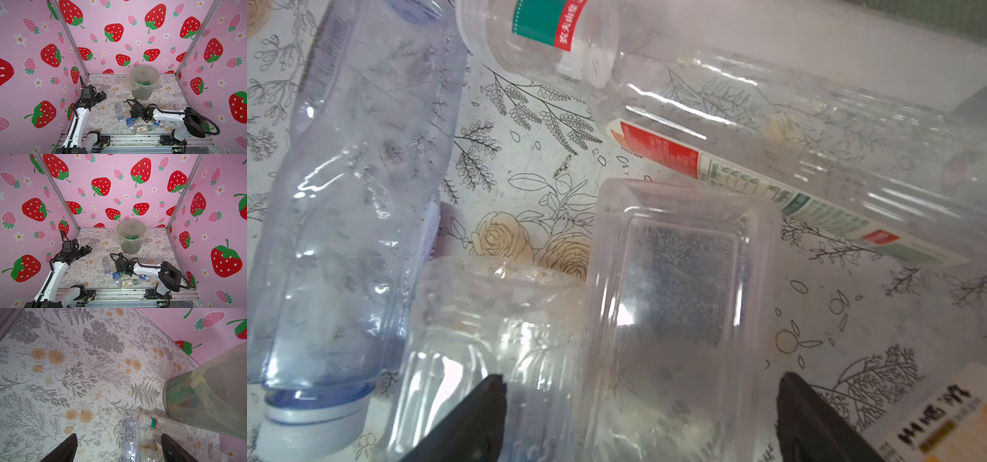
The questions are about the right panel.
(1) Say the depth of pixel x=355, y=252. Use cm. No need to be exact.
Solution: 15 cm
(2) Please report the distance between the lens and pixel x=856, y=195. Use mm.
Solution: 96 mm
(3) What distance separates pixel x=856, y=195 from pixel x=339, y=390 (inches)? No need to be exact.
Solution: 8 in
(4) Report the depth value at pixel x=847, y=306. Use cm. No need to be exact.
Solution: 14 cm
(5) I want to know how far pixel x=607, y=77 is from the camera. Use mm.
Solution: 114 mm
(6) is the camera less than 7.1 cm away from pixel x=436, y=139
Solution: Nope
